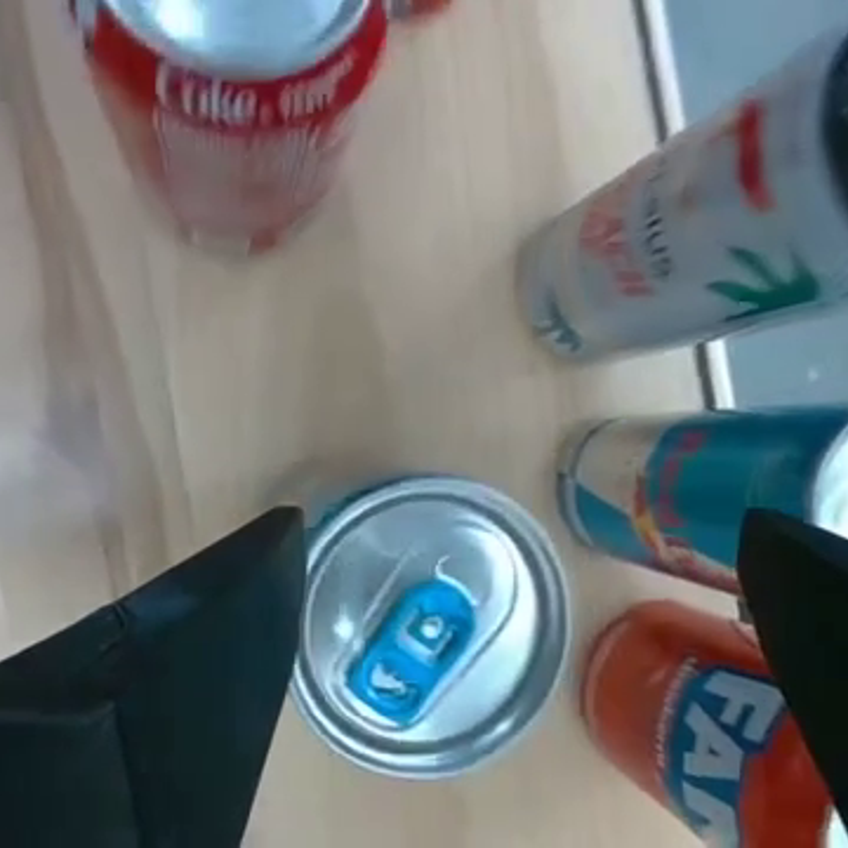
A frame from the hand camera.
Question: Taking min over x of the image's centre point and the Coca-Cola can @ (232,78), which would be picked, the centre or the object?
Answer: The object

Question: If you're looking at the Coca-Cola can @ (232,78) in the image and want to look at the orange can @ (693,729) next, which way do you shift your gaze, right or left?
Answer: Right

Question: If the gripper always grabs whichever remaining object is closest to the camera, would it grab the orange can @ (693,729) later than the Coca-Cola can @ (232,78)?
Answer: Yes

